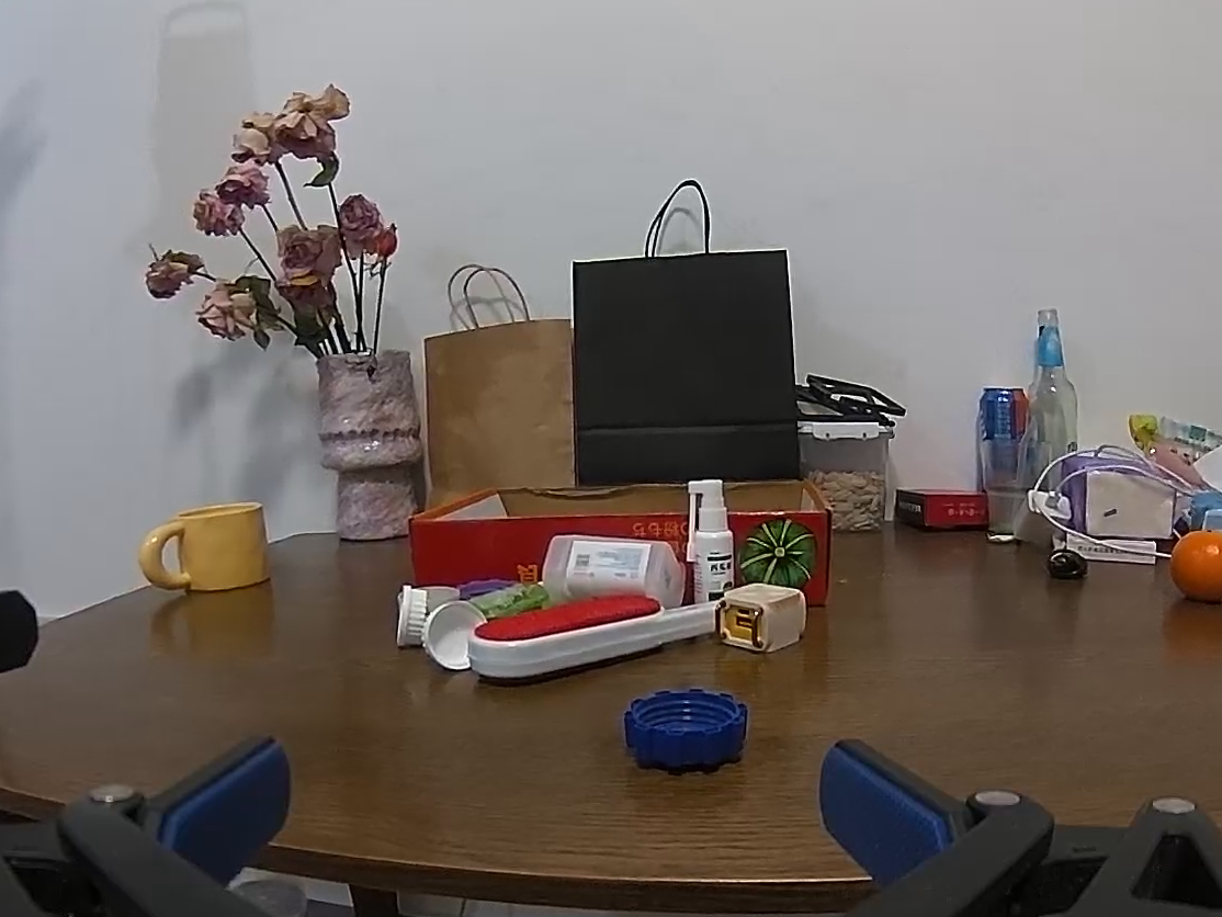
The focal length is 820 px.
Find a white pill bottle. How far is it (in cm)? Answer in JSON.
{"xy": [612, 570], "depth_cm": 53.7}
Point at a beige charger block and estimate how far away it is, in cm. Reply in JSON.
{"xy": [766, 618], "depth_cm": 48.3}
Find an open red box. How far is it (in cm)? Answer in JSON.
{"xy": [448, 546], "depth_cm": 63.1}
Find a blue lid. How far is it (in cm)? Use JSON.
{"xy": [686, 733], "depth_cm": 33.2}
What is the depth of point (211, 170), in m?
1.10
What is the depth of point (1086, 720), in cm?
33.9
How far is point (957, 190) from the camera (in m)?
0.88
